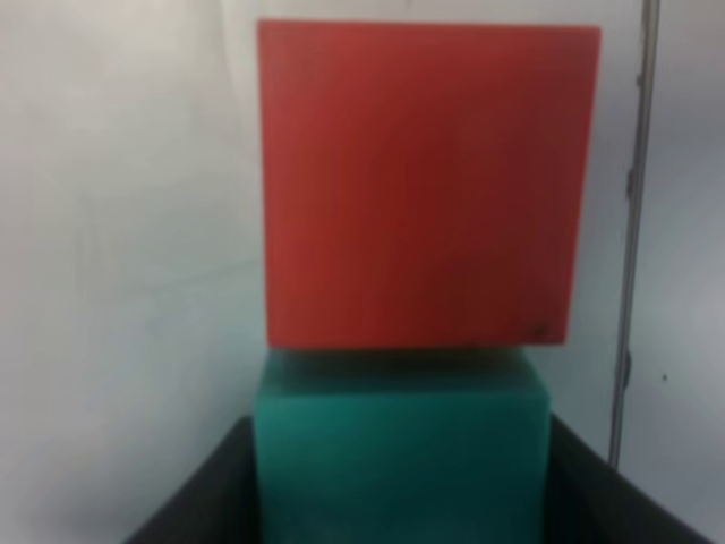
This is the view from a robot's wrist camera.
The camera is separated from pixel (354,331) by eighty-seven millimetres.
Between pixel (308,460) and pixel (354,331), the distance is twenty millimetres.
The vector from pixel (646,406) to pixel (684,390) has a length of eight millimetres.
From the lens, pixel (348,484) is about ninety-five millimetres away.
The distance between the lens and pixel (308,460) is ninety-four millimetres.
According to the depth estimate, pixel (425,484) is ninety-six millimetres from the camera.
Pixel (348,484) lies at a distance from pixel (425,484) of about eleven millimetres.
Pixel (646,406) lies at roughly one hundred thirty-nine millimetres from the camera.
